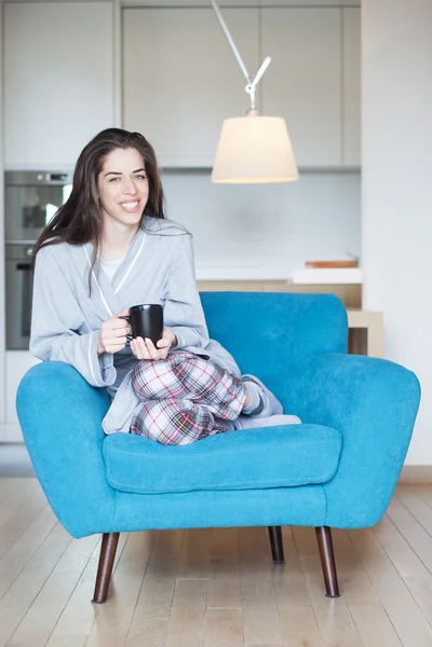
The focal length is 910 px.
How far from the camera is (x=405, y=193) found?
384cm

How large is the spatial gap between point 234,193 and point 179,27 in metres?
1.07

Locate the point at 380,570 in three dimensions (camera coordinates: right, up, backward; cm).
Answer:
(48, -72, -265)

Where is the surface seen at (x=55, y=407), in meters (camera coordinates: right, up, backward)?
(-0.40, -0.21, -2.27)

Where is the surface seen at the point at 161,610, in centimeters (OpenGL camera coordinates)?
(-14, -74, -232)

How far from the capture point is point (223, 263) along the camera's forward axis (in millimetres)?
5793

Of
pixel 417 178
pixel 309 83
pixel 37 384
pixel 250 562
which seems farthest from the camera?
pixel 309 83

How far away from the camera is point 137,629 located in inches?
86.4

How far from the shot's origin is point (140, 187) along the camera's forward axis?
271 centimetres

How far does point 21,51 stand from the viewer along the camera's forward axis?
17.0 feet

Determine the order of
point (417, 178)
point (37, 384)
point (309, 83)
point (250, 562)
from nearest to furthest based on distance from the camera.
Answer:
point (37, 384), point (250, 562), point (417, 178), point (309, 83)

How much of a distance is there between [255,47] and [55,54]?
3.85 feet

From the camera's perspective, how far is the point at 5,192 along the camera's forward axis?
519cm

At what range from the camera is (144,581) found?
8.44 feet

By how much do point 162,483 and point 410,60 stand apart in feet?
7.70

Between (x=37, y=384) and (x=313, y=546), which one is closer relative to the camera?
(x=37, y=384)

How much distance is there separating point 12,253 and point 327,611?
11.3 ft

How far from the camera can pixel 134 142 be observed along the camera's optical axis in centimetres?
272

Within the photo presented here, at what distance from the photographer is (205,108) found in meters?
5.43

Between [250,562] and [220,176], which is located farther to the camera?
[220,176]

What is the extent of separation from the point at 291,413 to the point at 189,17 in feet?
11.0

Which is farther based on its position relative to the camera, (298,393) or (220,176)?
(220,176)

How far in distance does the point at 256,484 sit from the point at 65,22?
3703mm
